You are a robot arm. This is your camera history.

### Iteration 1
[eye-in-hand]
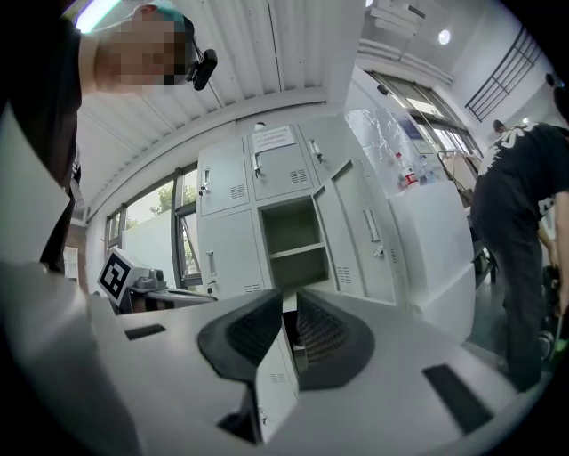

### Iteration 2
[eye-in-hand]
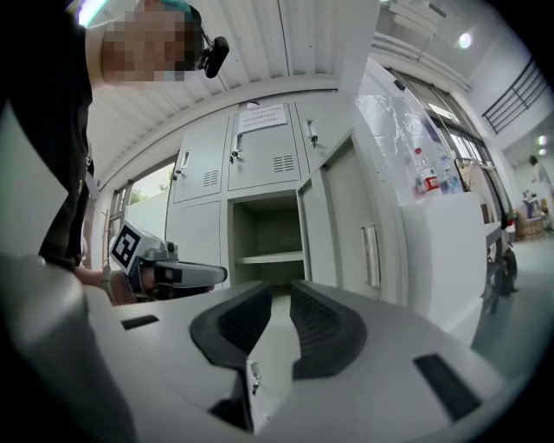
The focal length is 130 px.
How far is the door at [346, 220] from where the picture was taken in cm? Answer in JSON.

{"value_cm": 22.5}

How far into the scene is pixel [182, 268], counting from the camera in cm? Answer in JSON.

{"value_cm": 14.1}

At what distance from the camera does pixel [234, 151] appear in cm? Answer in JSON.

{"value_cm": 44.4}

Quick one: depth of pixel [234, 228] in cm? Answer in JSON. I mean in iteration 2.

{"value_cm": 45.7}

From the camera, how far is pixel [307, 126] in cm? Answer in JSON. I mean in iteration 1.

{"value_cm": 65.9}

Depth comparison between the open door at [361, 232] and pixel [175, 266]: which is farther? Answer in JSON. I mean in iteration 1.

{"value": "pixel [175, 266]"}

